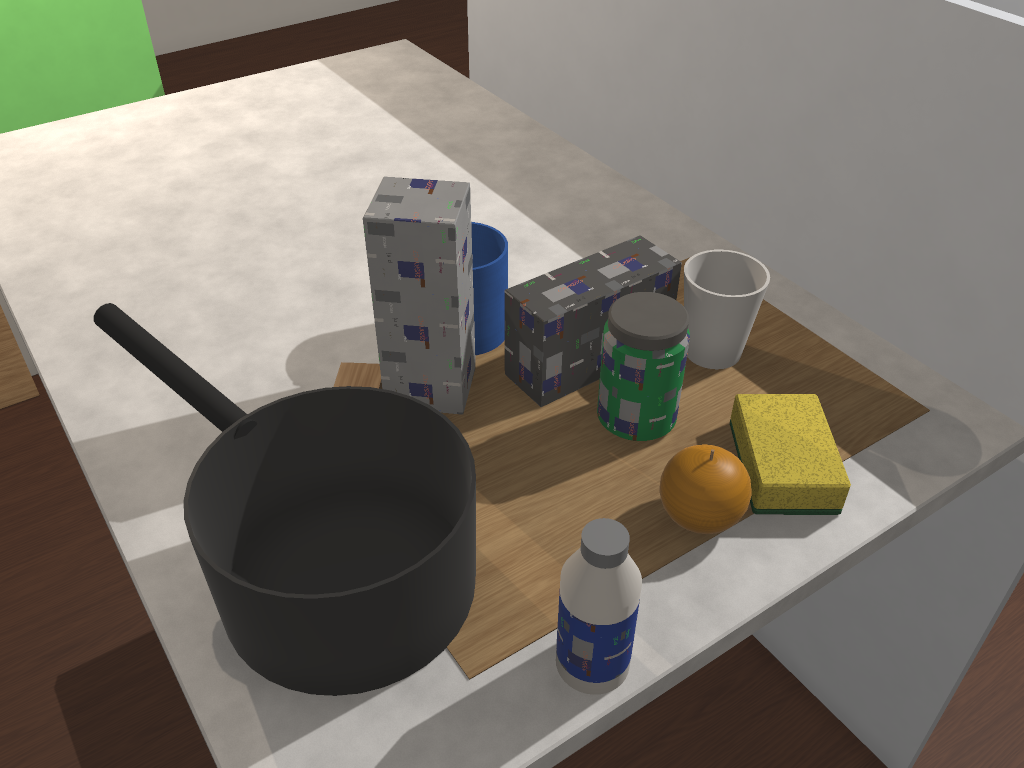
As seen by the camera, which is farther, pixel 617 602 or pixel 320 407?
pixel 320 407

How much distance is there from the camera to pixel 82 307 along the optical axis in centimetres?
99.9

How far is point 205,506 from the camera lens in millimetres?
671

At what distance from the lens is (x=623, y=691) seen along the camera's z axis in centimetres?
65.3

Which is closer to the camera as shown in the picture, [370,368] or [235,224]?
[370,368]

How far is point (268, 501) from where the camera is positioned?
0.753 meters

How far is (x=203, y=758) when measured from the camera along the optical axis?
1.443m

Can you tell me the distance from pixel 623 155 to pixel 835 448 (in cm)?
76.5

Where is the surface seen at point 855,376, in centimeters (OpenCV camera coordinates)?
(33.6, -0.7, 91.2)

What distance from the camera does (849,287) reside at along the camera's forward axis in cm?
114.8

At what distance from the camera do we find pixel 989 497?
1087 millimetres

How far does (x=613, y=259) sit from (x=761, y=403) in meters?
0.193

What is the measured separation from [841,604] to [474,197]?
80.5 cm

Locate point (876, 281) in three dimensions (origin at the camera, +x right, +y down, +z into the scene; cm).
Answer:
(43.4, -12.2, 110.9)

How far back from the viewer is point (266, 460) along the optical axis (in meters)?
0.730

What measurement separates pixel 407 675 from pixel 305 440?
0.203 meters

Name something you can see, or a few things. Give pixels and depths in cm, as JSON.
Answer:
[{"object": "sponge", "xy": [788, 455], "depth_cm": 77.8}, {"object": "pot", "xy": [326, 526], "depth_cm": 76.0}]
